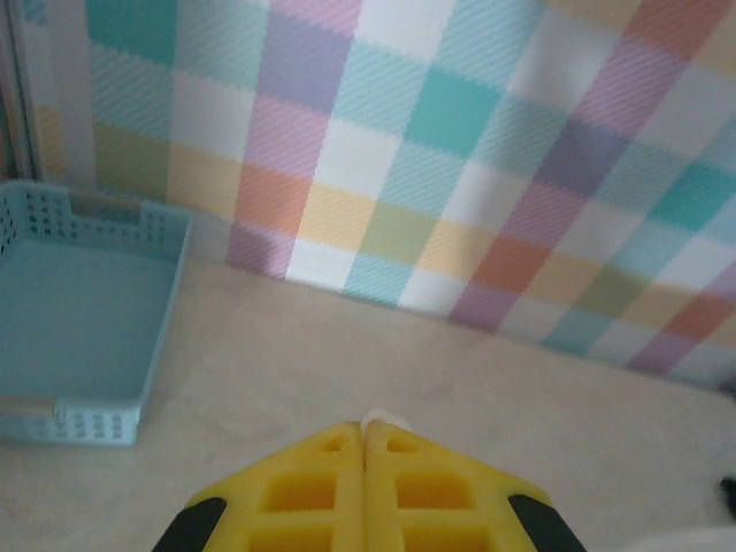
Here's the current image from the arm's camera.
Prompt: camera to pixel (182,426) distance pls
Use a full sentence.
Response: Relative to the camera, pixel (182,426) sits at a depth of 17.9 in.

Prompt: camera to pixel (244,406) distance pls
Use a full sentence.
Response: Relative to the camera, pixel (244,406) sits at a depth of 19.4 in.

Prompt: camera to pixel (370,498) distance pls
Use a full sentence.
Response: Relative to the camera, pixel (370,498) sits at a depth of 2.5 in.

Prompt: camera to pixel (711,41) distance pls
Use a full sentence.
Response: Relative to the camera, pixel (711,41) sits at a depth of 18.3 in.

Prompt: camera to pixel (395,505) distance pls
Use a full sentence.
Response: Relative to the camera, pixel (395,505) sits at a depth of 2.4 in.

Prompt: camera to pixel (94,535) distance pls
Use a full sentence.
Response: Relative to the camera, pixel (94,535) sits at a depth of 14.3 in.

